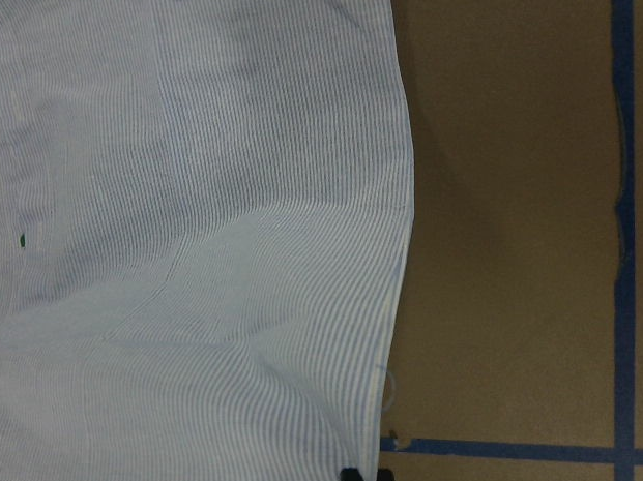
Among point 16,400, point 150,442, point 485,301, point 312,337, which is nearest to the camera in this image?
point 312,337

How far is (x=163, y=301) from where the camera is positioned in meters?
0.307

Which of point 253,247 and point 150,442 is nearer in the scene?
point 150,442

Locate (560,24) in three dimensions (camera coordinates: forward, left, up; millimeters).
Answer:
(240, -121, 110)

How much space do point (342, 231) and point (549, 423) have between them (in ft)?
0.533

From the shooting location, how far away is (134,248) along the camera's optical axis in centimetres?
31.8

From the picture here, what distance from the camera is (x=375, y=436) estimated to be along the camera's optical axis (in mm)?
185

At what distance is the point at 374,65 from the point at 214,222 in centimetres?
13.5

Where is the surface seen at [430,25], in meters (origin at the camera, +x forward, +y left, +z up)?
(0.256, -0.058, 0.116)

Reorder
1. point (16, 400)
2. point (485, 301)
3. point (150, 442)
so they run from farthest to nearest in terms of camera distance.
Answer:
point (16, 400) → point (485, 301) → point (150, 442)

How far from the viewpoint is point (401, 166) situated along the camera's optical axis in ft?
0.886

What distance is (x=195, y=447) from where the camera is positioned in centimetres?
23.3

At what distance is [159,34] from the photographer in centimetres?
29.2

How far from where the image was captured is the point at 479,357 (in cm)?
27.9

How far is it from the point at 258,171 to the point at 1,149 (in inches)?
7.37

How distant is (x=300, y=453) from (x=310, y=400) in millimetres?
22

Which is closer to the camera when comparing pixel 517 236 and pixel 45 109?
pixel 517 236

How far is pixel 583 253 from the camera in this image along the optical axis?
25.5cm

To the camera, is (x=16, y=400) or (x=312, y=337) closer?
(x=312, y=337)

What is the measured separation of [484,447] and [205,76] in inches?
10.96

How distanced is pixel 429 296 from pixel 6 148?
0.299m

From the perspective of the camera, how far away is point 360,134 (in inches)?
10.72

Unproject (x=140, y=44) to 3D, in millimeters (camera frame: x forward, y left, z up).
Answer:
(296, 112, 121)
